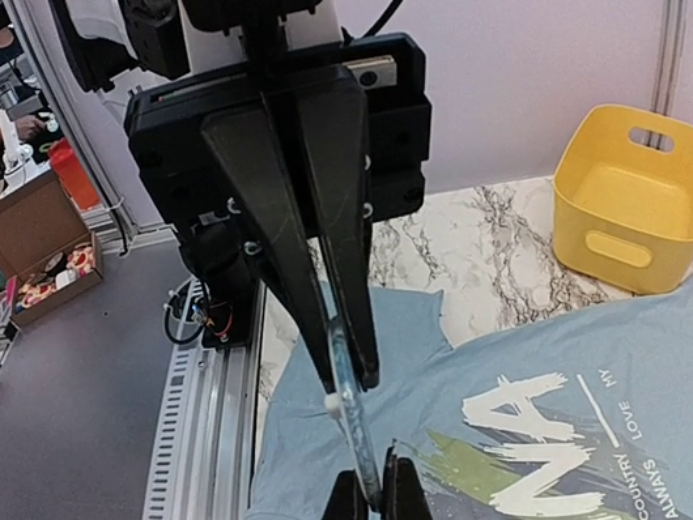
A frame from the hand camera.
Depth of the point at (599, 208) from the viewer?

Roughly 0.610 meters.

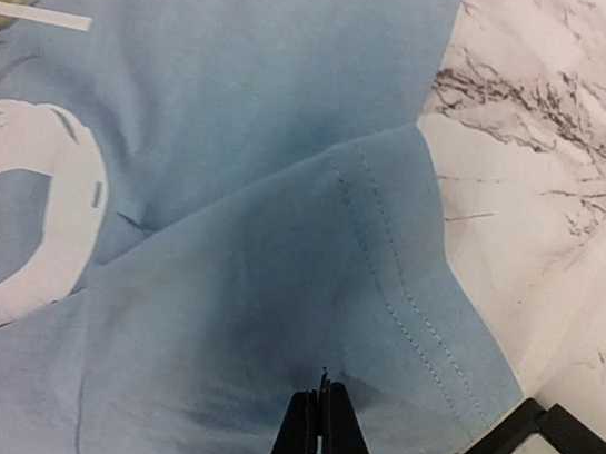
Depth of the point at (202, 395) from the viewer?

Roughly 0.112 meters.

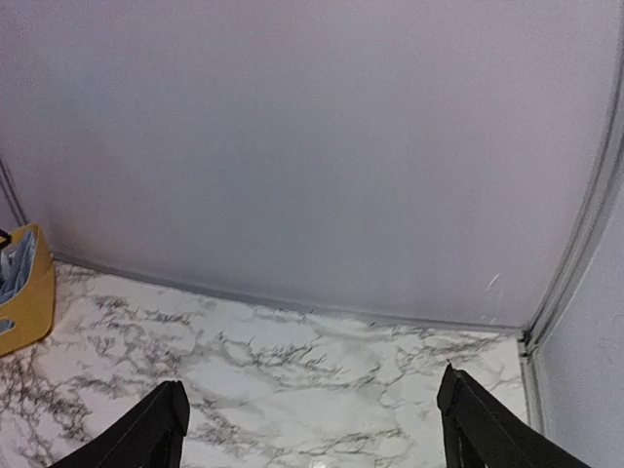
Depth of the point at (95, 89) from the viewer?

Roughly 0.435 meters.

